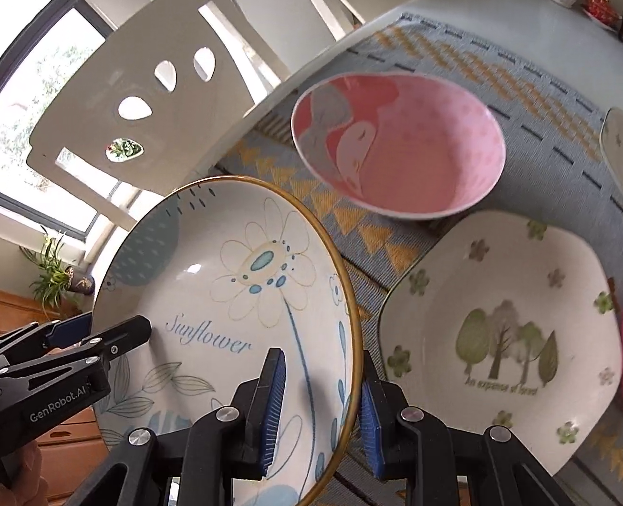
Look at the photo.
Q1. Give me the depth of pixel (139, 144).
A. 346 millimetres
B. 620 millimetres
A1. A

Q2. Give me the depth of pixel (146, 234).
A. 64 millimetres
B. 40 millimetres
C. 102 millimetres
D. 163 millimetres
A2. D

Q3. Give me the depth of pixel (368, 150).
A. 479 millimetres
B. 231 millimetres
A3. B

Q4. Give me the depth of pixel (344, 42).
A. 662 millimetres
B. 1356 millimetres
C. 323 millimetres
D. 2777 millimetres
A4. C

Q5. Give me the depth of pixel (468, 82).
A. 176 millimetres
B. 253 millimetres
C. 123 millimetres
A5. B

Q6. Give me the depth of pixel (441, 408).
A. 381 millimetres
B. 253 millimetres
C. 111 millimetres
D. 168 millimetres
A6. D

